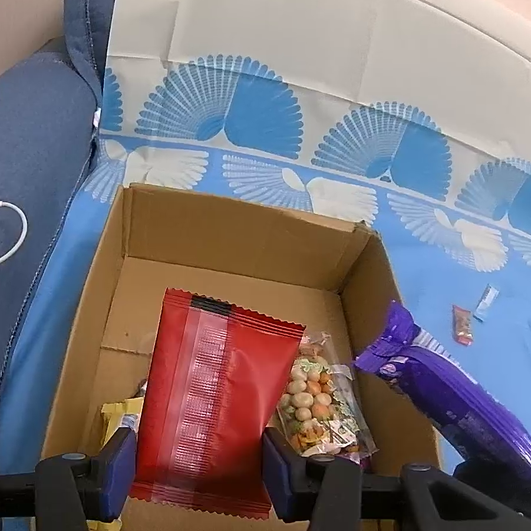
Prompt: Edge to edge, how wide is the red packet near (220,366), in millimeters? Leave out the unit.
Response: 44

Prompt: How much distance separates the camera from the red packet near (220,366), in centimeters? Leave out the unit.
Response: 15.3

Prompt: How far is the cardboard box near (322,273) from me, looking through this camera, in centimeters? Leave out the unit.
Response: 49.8

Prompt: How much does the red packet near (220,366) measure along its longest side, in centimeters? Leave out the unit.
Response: 7.4

